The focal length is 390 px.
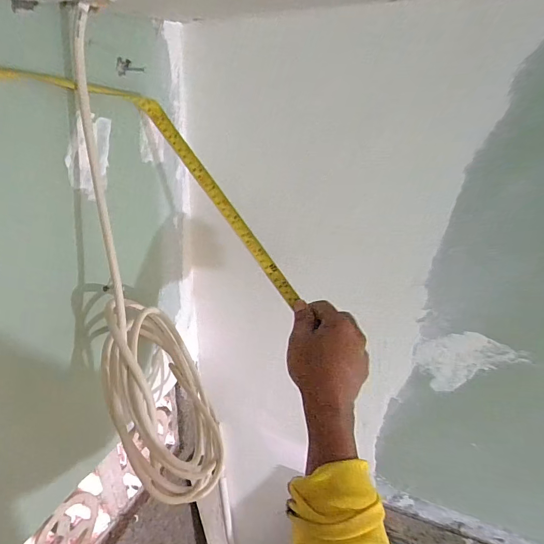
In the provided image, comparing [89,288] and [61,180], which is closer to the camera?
[61,180]

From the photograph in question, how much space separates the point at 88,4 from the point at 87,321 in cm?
32.0

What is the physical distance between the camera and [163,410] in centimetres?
73.2

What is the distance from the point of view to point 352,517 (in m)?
0.340

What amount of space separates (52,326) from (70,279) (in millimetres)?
59

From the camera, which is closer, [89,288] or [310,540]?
[310,540]

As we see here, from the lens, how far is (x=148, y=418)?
0.391 metres

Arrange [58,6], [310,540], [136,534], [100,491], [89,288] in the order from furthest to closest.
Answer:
[136,534]
[100,491]
[89,288]
[58,6]
[310,540]

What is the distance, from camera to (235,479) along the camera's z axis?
0.866 metres

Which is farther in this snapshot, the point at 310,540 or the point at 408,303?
the point at 408,303

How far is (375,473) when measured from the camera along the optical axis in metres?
0.741

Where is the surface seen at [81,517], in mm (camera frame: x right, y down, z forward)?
(-305, 396, 528)

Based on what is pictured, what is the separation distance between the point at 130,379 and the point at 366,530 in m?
0.275

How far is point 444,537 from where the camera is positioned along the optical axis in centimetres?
69.1

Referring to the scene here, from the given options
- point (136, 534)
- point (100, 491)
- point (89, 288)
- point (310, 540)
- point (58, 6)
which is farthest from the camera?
point (136, 534)

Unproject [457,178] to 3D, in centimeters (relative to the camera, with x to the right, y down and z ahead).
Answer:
(21.3, -10.2, 53.1)

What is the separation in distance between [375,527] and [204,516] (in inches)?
26.80

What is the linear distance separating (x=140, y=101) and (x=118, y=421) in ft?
1.236

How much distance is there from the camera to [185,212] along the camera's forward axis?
2.120 feet

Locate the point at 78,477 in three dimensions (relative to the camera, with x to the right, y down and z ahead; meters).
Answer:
(-0.276, 0.294, 0.478)

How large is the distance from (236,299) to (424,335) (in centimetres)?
32.9

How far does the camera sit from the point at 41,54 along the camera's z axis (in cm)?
36.5

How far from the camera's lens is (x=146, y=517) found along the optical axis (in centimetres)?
68.4
